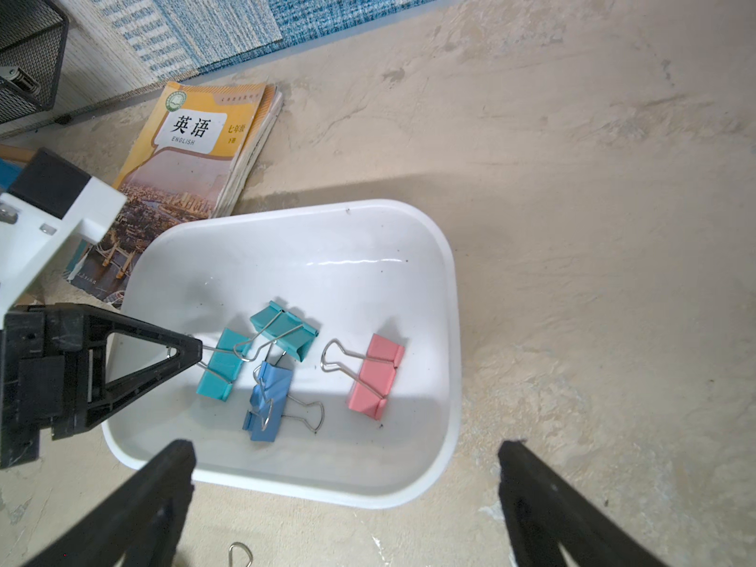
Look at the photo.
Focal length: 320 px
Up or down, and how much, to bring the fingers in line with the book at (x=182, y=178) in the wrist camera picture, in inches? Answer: up: 1.0 inches
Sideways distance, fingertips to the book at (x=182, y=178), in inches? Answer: left: 7.2 inches
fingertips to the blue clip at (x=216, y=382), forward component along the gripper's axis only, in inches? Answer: 5.5 inches
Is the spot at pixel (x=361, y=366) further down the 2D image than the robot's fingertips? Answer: no
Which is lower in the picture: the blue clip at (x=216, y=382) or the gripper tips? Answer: the gripper tips
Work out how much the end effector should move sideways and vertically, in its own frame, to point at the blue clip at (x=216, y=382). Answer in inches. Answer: left: 4.3 inches and down: 4.1 inches
